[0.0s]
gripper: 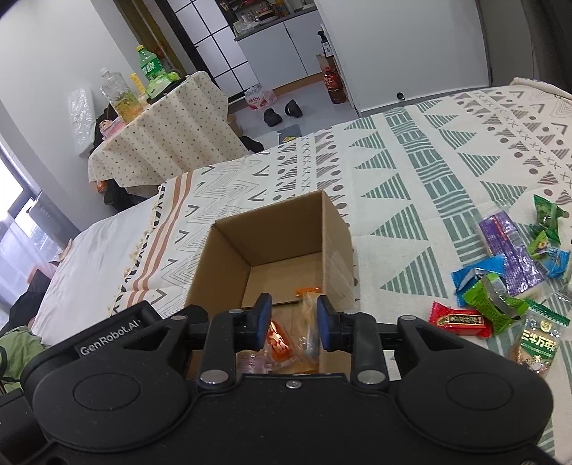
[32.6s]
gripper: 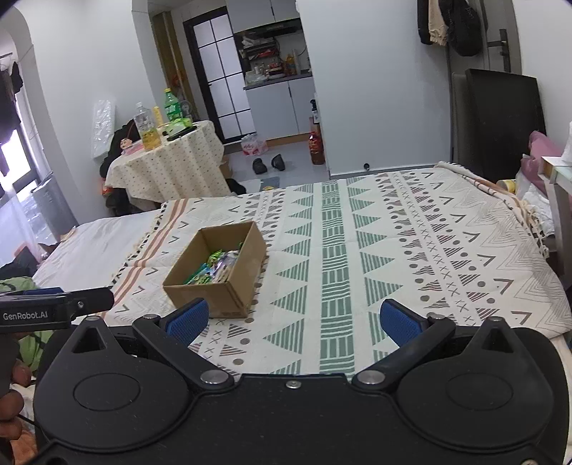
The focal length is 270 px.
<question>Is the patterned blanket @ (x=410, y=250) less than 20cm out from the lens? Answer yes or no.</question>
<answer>no</answer>
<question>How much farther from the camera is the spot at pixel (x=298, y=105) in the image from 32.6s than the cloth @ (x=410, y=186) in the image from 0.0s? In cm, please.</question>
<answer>230.9</answer>
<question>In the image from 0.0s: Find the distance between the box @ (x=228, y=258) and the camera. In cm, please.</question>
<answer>34.3</answer>
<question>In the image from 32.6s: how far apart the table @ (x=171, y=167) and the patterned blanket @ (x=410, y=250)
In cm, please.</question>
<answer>98.9</answer>
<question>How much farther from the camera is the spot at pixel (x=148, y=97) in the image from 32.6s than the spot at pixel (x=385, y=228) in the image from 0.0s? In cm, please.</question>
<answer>121.5</answer>
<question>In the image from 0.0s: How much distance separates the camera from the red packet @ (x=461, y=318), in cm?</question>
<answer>20.6</answer>
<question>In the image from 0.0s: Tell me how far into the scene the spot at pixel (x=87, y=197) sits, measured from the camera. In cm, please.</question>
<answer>128.9</answer>
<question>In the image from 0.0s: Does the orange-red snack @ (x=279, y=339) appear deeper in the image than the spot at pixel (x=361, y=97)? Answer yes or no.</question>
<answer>no</answer>
